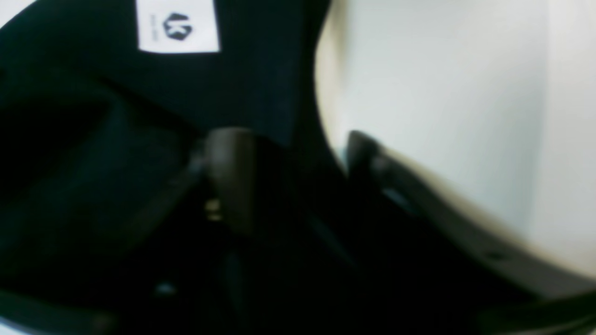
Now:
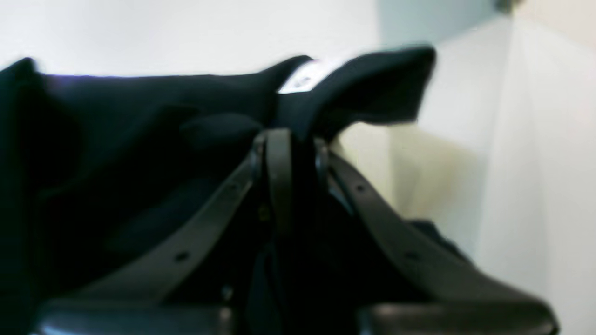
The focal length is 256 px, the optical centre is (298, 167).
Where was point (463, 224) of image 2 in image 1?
[518, 209]
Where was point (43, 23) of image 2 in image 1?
out of view
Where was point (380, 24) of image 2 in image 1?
out of view
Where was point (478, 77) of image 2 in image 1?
out of view
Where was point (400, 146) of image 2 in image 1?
[378, 74]
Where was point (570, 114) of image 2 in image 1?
out of view
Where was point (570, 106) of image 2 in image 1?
out of view
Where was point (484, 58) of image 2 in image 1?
out of view
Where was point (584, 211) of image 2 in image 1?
out of view
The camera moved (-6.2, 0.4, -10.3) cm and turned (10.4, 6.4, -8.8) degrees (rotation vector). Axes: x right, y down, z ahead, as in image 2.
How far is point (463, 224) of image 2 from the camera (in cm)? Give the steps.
Match in image 1: (518, 209)
Lens distortion: small
Corrected for the turn = (518, 209) rotated by (-10.4, -6.4, 8.8) degrees = (471, 284)
Parallax in y = 284 - 224 = 60 px
Pixels from centre = 284 - 167 = 117 px
Depth = (focal length · move down - pixels from centre · move ahead) / parallax = (256 · 0.4 - 117 · (-10.3)) / 60 = (102.4 - (-1205.1)) / 60 = 1307.5 / 60 = 21.8 cm
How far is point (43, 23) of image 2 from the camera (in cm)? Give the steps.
Match in image 1: out of view, so can't triangulate
Depth ≈ 20.5 cm
